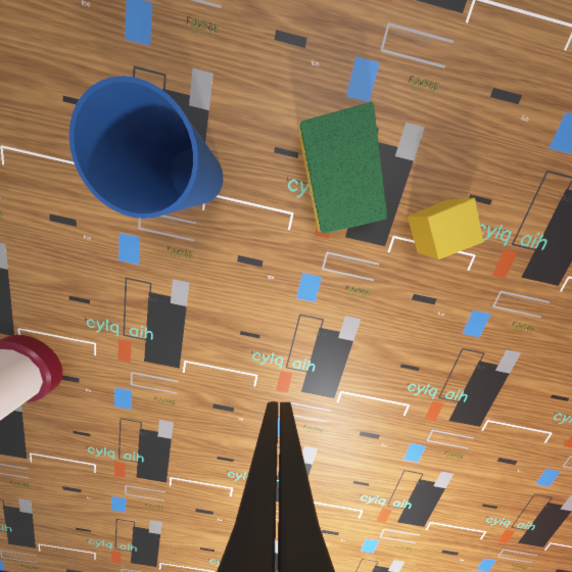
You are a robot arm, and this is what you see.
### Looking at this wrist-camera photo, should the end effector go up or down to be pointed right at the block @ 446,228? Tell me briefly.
Looks like up.

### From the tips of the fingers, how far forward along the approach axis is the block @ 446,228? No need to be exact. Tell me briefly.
Roughly 148 millimeters ahead of the tips.

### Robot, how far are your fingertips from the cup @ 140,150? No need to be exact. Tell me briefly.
About 230 millimeters from the cup @ 140,150.

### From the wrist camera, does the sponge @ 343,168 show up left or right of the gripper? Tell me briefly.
Right, I think.

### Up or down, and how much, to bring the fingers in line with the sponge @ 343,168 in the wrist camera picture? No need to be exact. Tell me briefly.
Estimate: 124 millimeters up.

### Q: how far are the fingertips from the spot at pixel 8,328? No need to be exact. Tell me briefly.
407 millimeters in a straight line.

